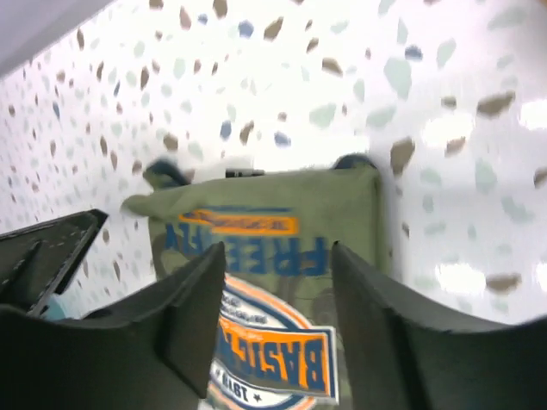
[request] Find the depth of pixel x=246, y=194. Measure in mm.
[reply] Roughly 250 millimeters.
[request] closest to cam between pixel x=257, y=49 and pixel x=50, y=271?
[reply] Pixel x=50, y=271.
[request] Which object has the greater depth, pixel x=411, y=388 or pixel x=256, y=372?
[reply] Pixel x=256, y=372.
